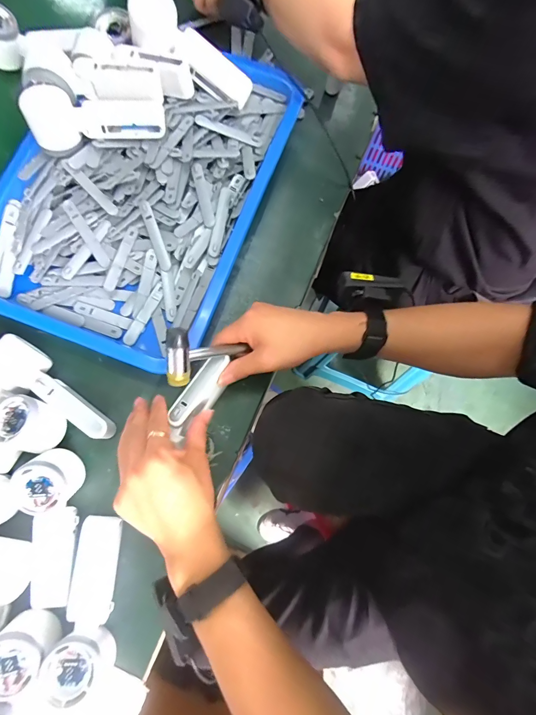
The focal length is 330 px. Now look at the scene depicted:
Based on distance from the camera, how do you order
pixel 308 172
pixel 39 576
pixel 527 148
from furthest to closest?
pixel 308 172 → pixel 527 148 → pixel 39 576

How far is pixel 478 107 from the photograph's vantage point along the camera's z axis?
0.39 meters

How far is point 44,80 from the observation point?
417 millimetres

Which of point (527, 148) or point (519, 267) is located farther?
point (519, 267)

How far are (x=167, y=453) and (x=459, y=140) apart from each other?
476 millimetres

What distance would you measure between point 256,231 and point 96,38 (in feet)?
1.09

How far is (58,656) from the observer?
27.0cm

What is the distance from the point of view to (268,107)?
51.9 cm

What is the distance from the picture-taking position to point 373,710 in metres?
1.03

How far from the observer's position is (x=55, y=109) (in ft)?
1.40

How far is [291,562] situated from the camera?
1.908ft

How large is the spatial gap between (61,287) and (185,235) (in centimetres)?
17.7

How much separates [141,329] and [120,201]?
173 millimetres

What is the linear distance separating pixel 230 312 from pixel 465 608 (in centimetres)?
38.3

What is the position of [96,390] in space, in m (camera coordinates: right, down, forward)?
(-0.223, 0.044, 0.397)

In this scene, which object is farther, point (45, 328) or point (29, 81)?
point (29, 81)

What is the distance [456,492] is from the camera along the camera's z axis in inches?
13.75

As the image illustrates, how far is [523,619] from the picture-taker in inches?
9.09

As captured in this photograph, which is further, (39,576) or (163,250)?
(163,250)

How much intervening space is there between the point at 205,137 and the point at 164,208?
0.12 metres

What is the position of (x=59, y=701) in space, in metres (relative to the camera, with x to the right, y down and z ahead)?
(-0.196, 0.323, 0.255)

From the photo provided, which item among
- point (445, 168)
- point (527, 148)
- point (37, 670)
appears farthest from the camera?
point (445, 168)

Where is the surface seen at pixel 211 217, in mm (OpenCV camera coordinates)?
(-78, -180, 444)
